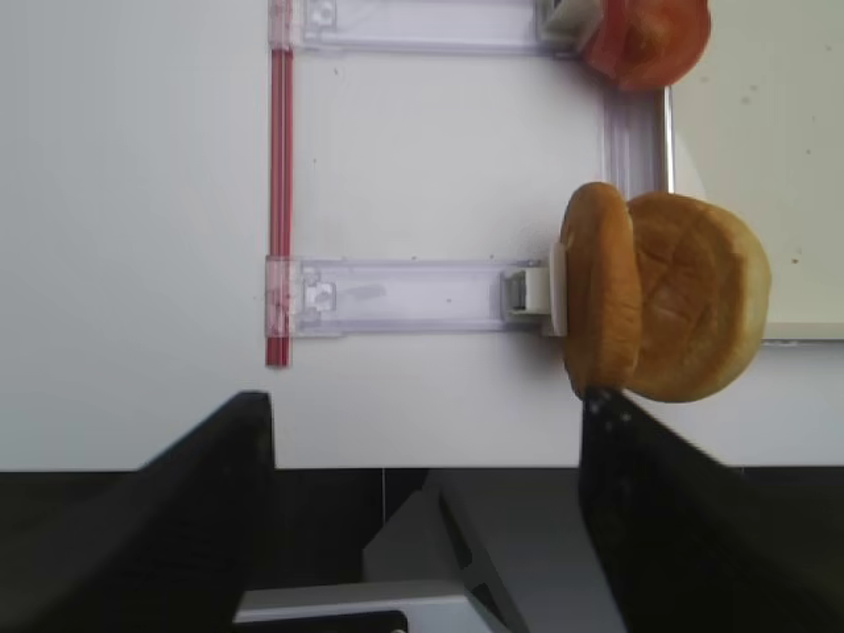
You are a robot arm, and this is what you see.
The left/right displacement of the red strip near <280, 197> relative to the tool tip is 6.8 cm to the left.
The range from the camera to the red strip near <280, 197> is 31.3 cm.
